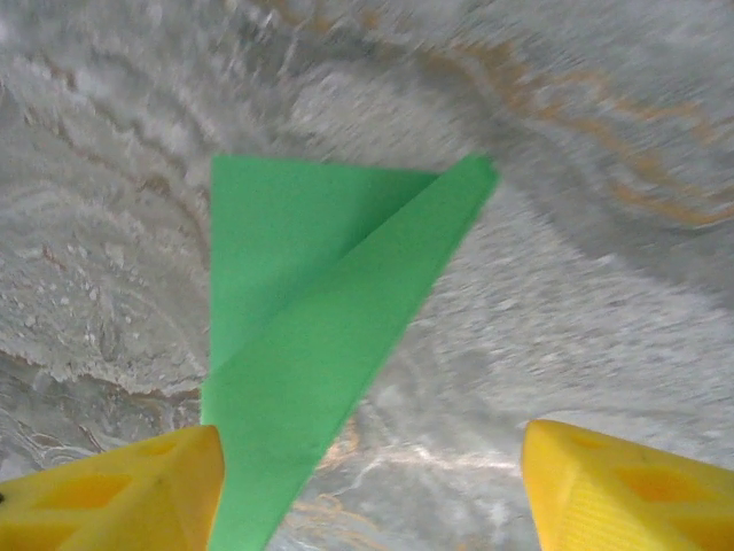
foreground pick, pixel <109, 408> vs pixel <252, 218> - pixel <252, 218>
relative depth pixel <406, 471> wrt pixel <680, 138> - 3.8 cm
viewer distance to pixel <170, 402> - 17.7 cm
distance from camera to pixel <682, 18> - 11.2 cm
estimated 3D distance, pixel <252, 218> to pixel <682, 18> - 13.3 cm
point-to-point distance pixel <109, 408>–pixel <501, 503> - 15.9 cm
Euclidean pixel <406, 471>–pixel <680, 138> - 13.0 cm
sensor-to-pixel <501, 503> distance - 14.7 cm
